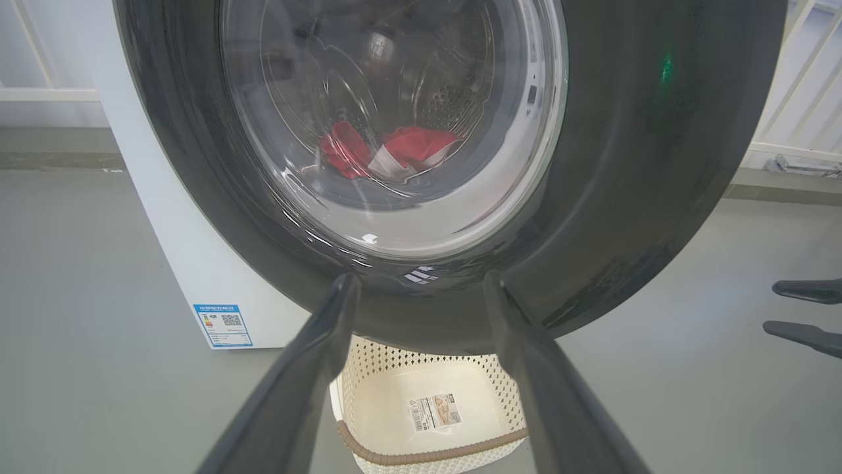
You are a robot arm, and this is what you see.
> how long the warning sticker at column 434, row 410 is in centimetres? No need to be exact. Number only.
7
